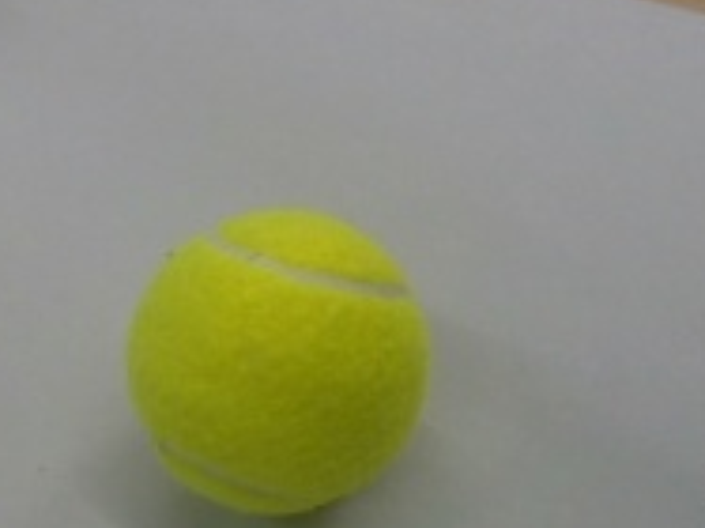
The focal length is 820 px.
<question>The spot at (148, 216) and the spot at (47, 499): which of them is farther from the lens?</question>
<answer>The spot at (148, 216).</answer>
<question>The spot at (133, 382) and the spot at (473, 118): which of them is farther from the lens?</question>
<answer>The spot at (473, 118).</answer>
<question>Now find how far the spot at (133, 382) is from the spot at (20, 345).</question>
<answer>7.8 centimeters.</answer>
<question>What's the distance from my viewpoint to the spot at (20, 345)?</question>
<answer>22.7 centimeters.</answer>
